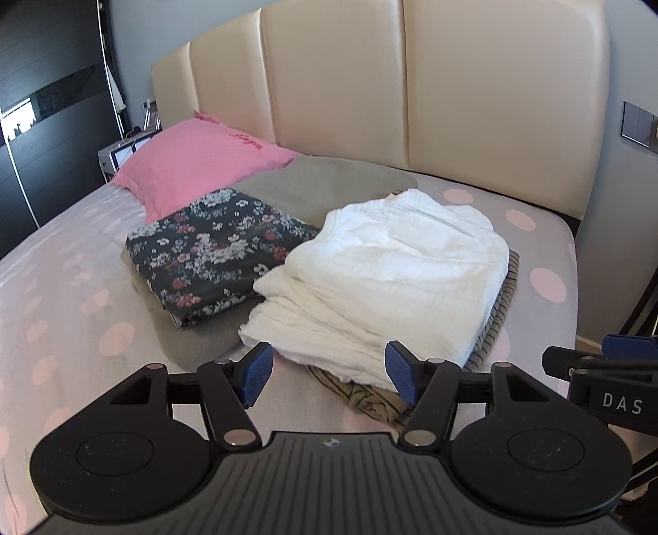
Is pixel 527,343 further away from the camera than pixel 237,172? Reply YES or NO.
NO.
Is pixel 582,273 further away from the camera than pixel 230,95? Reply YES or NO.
NO.
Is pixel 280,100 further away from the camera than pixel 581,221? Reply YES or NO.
YES.
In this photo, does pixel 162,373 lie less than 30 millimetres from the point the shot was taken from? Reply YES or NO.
NO.
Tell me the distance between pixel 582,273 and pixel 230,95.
1311 millimetres.
